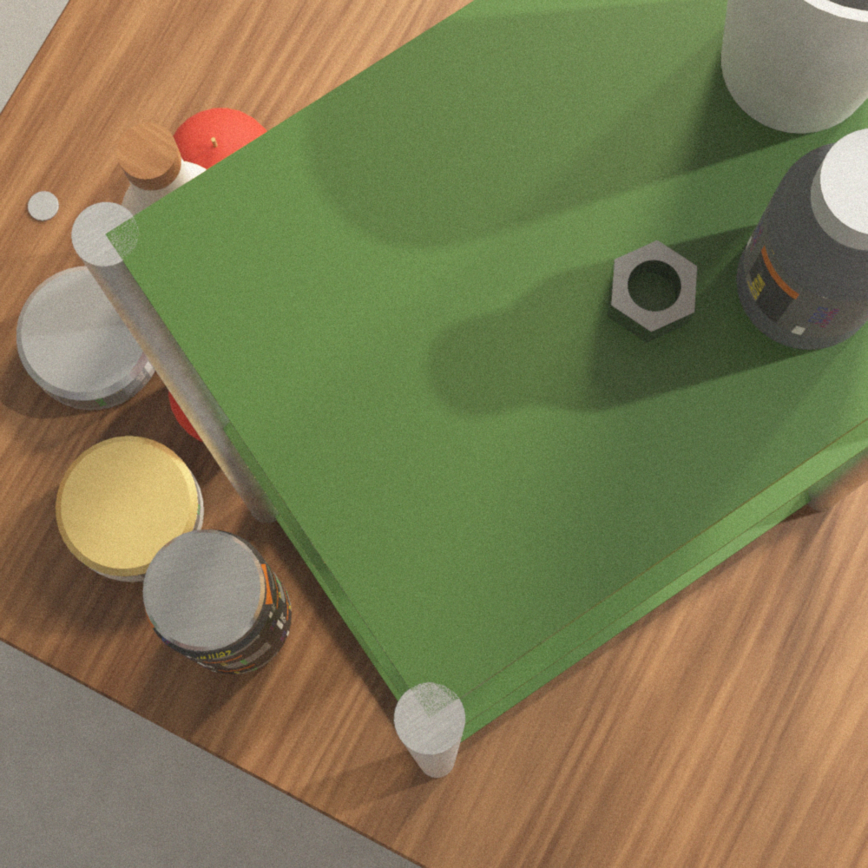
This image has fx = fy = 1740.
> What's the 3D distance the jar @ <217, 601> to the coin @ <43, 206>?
13.1 inches
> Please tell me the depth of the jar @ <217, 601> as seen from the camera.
36.1 inches
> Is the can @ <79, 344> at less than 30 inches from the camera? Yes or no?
no
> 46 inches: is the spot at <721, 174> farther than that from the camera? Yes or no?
no
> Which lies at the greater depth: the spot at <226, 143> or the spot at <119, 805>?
the spot at <119, 805>
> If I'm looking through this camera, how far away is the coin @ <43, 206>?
43.7 inches
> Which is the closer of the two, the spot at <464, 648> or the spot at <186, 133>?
the spot at <464, 648>
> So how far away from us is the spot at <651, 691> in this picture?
41.2 inches
